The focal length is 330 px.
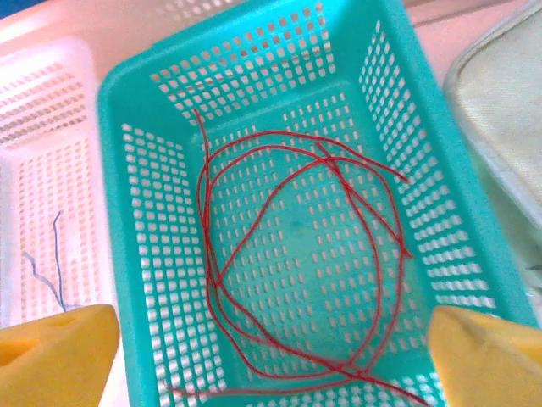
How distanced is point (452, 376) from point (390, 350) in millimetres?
223

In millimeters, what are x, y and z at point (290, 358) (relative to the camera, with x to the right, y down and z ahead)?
(20, 143, 306)

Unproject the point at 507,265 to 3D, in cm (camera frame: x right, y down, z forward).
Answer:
(13.5, 3.5, 18.6)

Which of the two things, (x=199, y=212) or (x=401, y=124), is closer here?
(x=401, y=124)

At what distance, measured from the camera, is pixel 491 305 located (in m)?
0.199

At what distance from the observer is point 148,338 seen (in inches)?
9.90

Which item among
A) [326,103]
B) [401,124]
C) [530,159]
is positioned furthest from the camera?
[326,103]

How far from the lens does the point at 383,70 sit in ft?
0.880

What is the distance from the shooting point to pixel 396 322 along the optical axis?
0.286 m

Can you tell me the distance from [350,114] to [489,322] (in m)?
0.282

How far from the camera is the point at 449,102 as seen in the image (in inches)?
8.91

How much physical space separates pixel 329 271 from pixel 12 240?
403 mm

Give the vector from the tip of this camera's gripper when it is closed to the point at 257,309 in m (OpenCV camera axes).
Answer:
(-0.013, 0.070, 0.231)

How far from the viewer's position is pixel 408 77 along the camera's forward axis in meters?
0.232

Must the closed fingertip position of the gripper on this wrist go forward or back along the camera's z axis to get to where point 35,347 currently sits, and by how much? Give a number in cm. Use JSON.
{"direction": "back", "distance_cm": 2.5}

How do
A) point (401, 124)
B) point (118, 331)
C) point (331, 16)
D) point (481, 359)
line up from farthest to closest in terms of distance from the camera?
point (331, 16)
point (401, 124)
point (118, 331)
point (481, 359)

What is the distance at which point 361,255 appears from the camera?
30.7 cm

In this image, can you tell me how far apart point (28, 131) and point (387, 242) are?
1.484 ft

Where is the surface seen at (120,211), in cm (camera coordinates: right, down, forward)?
(-12.1, 0.7, 26.9)

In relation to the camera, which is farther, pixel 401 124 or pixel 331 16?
pixel 331 16

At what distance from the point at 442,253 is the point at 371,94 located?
0.153 metres

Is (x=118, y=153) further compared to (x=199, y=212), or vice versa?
(x=199, y=212)

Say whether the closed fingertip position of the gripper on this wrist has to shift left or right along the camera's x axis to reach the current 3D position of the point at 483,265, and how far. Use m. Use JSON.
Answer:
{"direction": "right", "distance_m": 0.127}

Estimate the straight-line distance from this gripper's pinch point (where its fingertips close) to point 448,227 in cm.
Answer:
18.2

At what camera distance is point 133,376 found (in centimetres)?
23.7

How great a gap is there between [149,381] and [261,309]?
0.119 meters

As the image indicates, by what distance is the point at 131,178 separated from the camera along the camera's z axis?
0.291 meters
